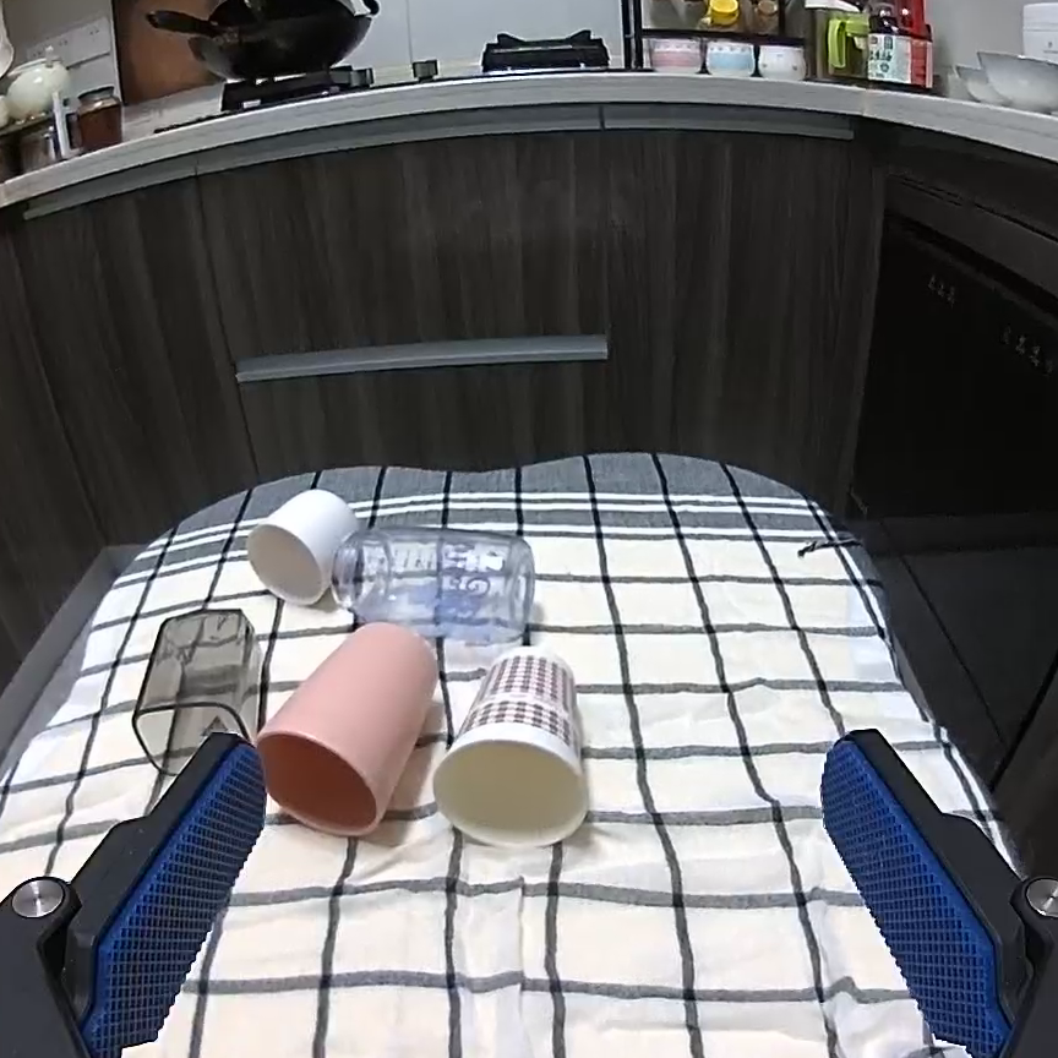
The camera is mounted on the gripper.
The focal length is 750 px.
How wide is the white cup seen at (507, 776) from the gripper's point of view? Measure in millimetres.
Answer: Roughly 62 mm.
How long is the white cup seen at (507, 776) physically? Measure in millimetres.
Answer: That's around 97 mm.
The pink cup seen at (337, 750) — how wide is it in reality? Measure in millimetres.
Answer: Close to 66 mm.
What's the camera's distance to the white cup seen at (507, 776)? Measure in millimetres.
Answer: 337 mm from the camera.
